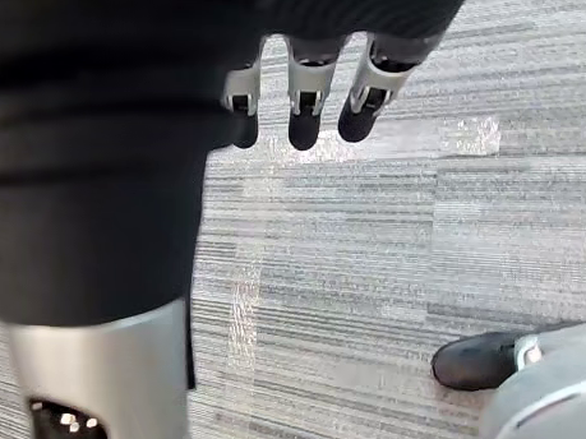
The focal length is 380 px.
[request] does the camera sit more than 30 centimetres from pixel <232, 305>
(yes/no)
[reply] Yes
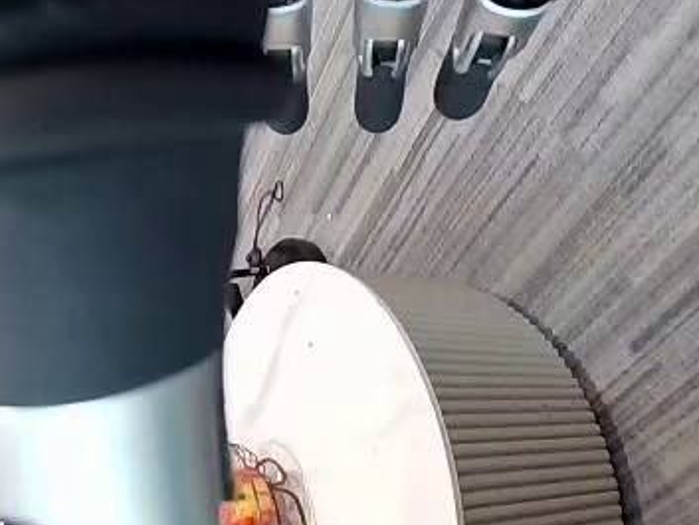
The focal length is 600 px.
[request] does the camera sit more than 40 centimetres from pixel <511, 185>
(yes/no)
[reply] Yes
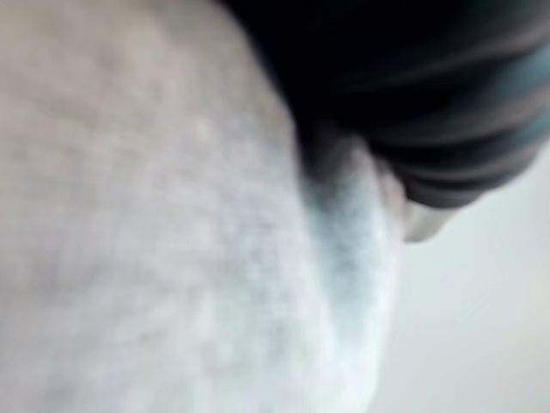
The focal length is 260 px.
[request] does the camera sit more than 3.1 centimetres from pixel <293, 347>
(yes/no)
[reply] Yes
